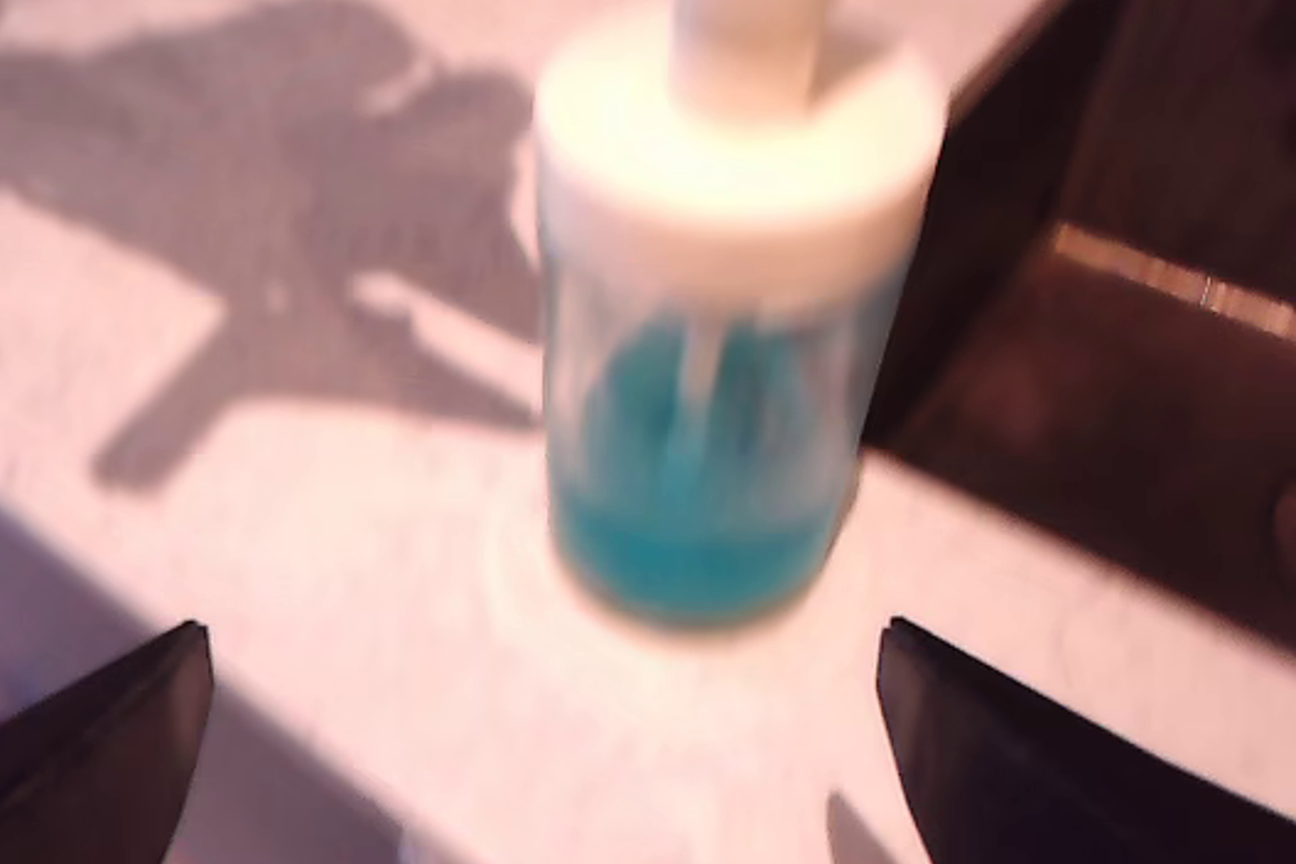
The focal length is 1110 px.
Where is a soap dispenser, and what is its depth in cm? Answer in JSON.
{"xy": [737, 143], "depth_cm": 16.0}
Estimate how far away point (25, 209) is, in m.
0.35
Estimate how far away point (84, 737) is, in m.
0.10
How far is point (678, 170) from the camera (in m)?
0.16
